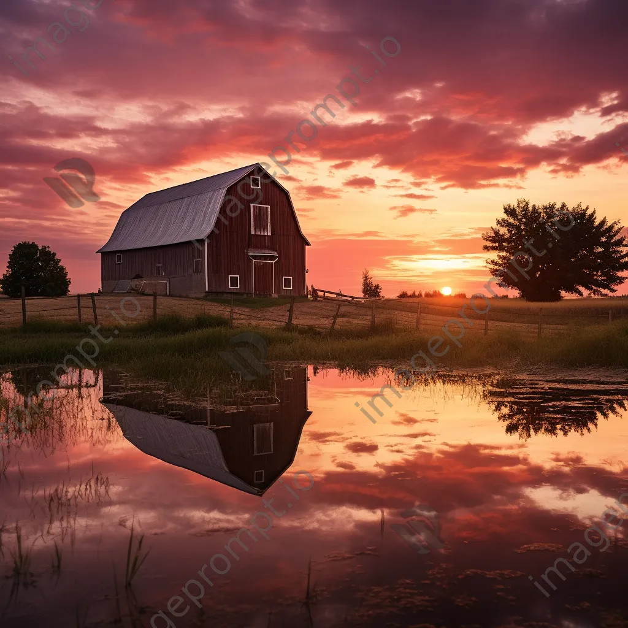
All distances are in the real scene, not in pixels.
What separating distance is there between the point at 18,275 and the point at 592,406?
195 ft

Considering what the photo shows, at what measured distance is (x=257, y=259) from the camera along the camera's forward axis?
1542 inches

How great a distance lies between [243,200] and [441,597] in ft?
119

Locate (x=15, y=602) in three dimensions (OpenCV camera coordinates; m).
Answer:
(-1.84, 1.78, 3.79)

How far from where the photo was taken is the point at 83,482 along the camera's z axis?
6.32 m

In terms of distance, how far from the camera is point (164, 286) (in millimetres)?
40094

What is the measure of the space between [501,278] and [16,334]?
43343 millimetres

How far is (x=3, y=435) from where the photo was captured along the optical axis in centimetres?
853

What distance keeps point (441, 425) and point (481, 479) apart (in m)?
2.73

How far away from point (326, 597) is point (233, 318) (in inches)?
912

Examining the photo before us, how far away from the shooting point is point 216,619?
362cm

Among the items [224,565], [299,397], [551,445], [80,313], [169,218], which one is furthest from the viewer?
[169,218]

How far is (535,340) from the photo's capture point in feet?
65.4

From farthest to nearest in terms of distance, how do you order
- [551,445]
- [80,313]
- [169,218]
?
[169,218], [80,313], [551,445]

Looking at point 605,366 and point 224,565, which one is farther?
point 605,366

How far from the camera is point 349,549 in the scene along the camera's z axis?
459 centimetres

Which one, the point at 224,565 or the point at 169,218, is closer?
the point at 224,565

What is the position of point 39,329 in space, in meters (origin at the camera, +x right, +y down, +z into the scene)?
(-10.17, 0.58, 22.80)

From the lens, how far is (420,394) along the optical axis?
12.1 meters

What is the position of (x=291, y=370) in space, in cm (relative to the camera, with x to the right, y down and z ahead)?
(-59, 145, 1586)

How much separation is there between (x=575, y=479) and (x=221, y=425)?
4.76 meters

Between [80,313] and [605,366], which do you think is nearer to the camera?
[605,366]

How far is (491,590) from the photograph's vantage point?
156 inches
